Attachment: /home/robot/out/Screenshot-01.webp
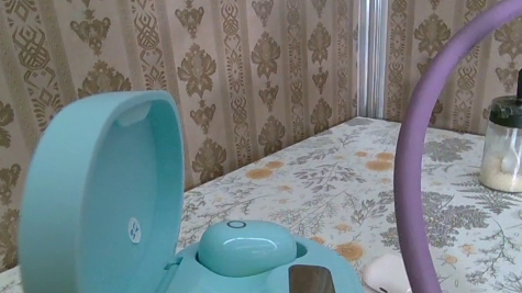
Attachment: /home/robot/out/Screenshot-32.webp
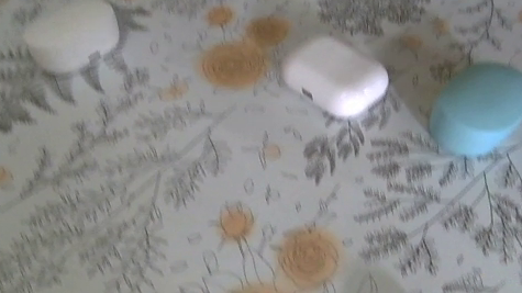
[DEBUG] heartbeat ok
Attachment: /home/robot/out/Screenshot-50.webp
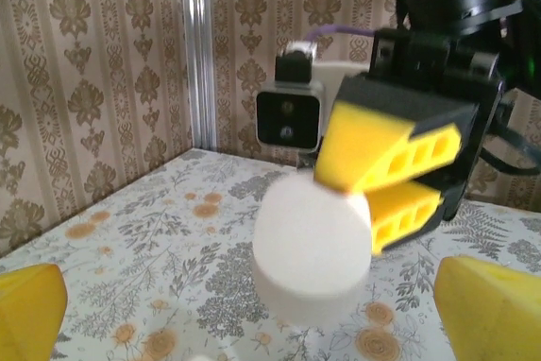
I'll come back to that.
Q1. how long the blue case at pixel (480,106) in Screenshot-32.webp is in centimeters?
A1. around 5.8 cm

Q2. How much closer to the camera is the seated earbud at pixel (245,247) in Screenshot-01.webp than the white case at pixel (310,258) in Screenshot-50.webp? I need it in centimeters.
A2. 3.2 cm

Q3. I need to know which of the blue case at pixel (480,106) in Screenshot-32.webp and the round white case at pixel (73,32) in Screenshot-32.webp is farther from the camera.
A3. the round white case

